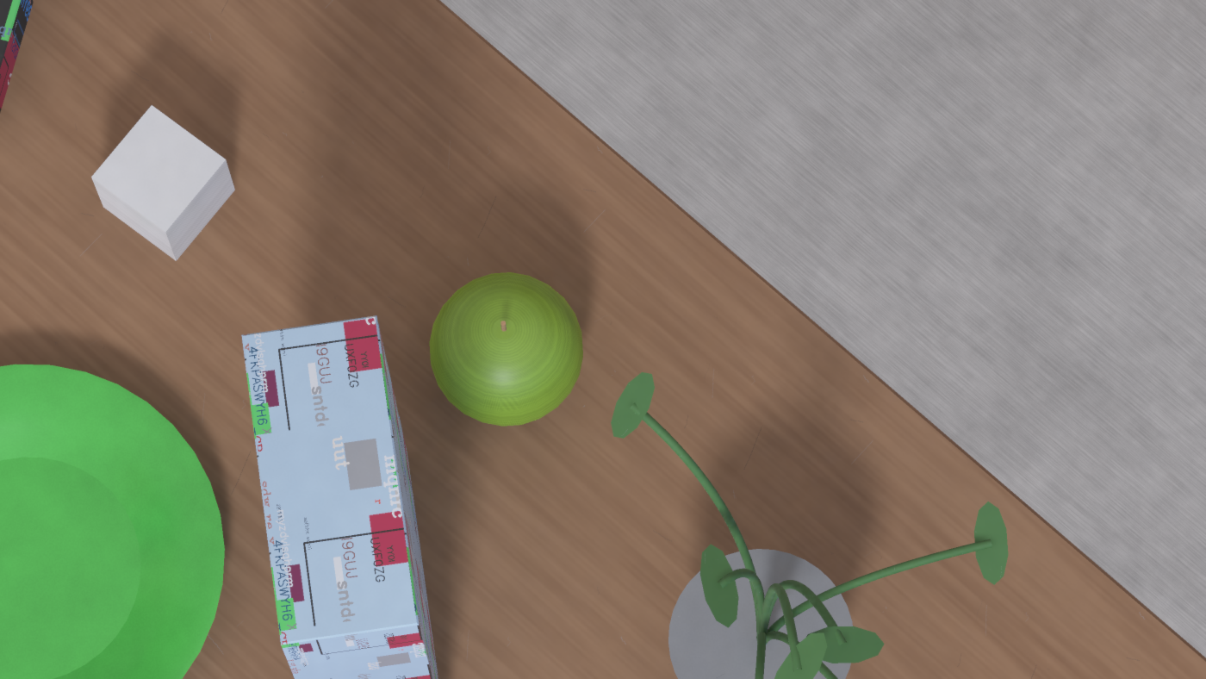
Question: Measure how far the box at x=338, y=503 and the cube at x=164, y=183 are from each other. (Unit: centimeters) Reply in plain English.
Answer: Approximately 31 centimeters.

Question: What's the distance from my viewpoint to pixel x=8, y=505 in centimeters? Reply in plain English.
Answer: Around 214 centimeters.

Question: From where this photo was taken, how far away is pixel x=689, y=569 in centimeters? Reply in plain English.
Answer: 213 centimeters or so.

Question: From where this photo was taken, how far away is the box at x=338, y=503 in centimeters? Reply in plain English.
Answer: Around 189 centimeters.

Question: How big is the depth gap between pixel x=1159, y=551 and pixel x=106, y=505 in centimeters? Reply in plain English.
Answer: 75 centimeters.

